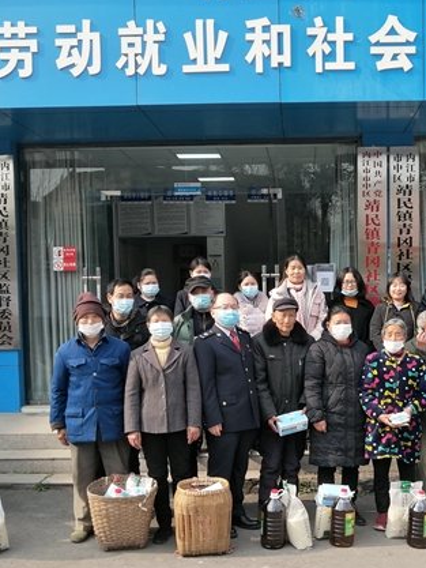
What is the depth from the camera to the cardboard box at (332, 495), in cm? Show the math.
Opposite edges: (317, 490), (351, 495)
Real size parallel to the image plane ≈ 23.0 cm
Size in the image = √((351 - 317)² + (495 - 490)²) = 34 px
Focal length ≈ 680 px
Distance from the camera = focal length × real size / size in the image = 680 × 23.0 / 34 = 460.0 cm
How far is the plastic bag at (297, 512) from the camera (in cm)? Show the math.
Opposite edges: (291, 483), (302, 550)
Real size parallel to the image plane ≈ 44.1 cm
Size in the image = √((302 - 291)² + (550 - 483)²) = 68 px
Distance from the camera = focal length × real size / size in the image = 680 × 44.1 / 68 = 441.0 cm
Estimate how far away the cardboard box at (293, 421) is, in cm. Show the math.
Opposite edges: (276, 427), (308, 418)
Real size parallel to the image plane ≈ 21.2 cm
Size in the image = √((308 - 276)² + (427 - 418)²) = 33 px
Distance from the camera = focal length × real size / size in the image = 680 × 21.2 / 33 = 436.8 cm
